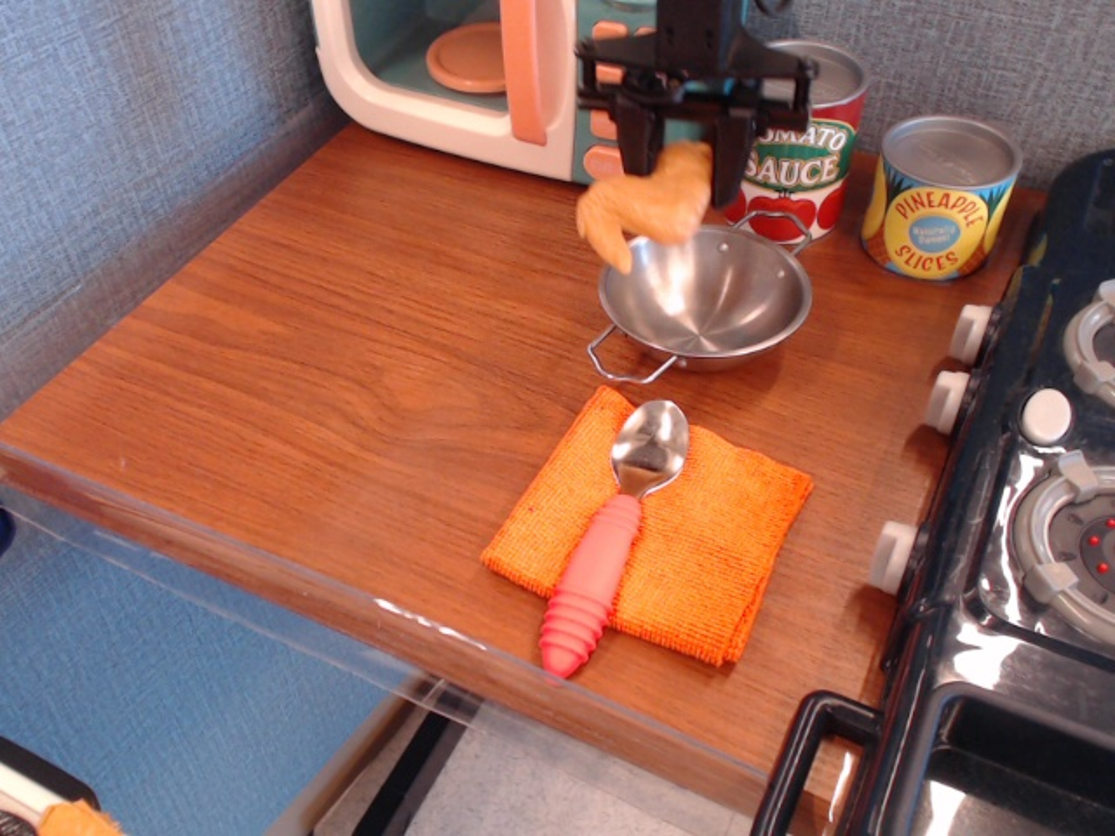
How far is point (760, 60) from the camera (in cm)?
44.4
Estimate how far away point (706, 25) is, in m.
0.426
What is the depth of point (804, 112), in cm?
44.7
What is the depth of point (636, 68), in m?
0.452
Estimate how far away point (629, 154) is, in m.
0.478
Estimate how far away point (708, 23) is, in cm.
42.6
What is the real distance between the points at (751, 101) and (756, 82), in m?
0.011
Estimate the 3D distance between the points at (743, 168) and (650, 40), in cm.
6.8
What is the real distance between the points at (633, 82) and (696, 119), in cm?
3.2
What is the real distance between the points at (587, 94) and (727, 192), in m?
0.076
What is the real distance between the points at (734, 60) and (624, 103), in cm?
5.0
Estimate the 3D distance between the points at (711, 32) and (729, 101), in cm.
3.7
